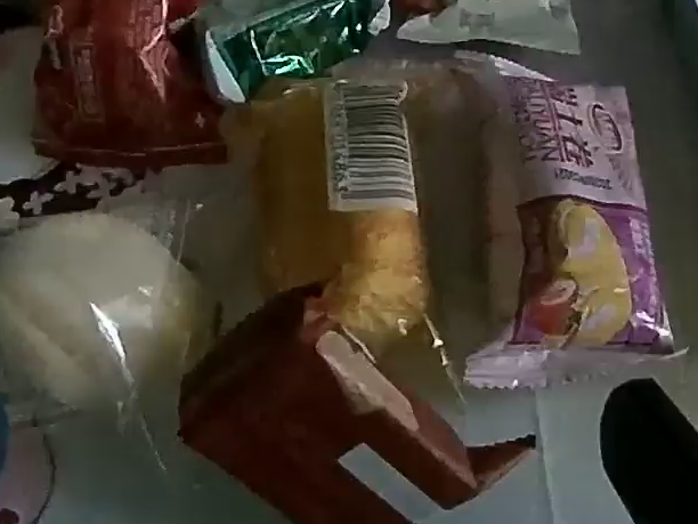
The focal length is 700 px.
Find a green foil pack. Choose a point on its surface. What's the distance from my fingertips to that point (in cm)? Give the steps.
Where the fingertips would meet: at (299, 368), depth ≈ 13.1 cm
Green foil pack: at (293, 40), depth ≈ 21.5 cm
Ahead = object depth - fingertip depth = 21.5 - 13.1 = 8.4 cm
Right of the fingertips ≈ -0.2 cm
Down from the fingertips ≈ -8.0 cm
Total distance = sqrt(ahead^2 + right^2 + down^2) = sqrt(8.4^2 + (-0.2)^2 + (-8.0)^2) = 11.6 cm
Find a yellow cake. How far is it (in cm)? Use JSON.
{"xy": [350, 200], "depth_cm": 17.6}
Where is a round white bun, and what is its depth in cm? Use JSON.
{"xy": [88, 314], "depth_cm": 16.6}
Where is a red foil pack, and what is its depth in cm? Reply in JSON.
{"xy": [122, 63], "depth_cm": 20.9}
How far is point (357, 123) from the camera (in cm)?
18.8
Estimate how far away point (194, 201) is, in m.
0.228
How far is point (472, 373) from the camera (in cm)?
17.1
